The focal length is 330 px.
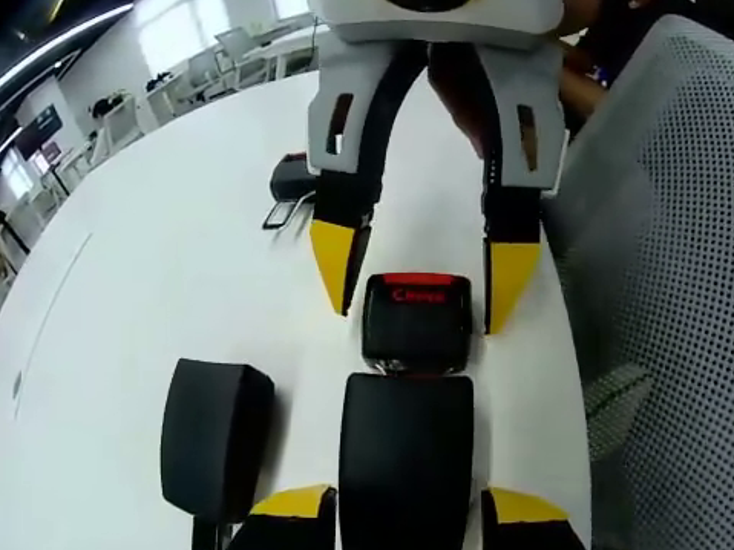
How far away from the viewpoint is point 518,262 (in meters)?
0.130

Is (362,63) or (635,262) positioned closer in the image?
(362,63)

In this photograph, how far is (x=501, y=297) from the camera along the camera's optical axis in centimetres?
13.9

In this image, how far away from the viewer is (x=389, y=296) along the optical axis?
0.152m

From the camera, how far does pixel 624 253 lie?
5.95 inches

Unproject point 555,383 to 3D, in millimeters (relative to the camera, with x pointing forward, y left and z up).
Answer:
(133, -91, -50)

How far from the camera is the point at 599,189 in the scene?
0.174m

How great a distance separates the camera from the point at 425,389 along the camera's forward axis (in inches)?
4.49

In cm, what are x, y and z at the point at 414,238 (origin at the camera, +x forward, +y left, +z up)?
(20.5, -3.0, 2.4)

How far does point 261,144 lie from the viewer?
0.340 metres

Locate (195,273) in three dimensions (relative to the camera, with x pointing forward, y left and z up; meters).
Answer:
(0.225, 0.130, 0.006)

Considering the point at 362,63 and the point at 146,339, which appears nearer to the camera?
the point at 362,63

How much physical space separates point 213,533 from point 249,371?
0.258 feet

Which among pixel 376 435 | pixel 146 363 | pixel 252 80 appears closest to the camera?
pixel 376 435

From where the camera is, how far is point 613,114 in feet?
0.496

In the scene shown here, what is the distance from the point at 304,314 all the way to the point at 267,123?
317mm

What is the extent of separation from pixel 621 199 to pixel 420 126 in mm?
206

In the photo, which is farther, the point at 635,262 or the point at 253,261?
the point at 253,261

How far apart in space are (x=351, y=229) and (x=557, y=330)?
0.384ft

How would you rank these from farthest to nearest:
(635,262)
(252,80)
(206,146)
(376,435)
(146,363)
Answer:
(252,80), (206,146), (146,363), (635,262), (376,435)

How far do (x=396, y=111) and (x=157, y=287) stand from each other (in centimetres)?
21.7

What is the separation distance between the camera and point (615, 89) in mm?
147

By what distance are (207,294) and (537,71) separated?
225mm
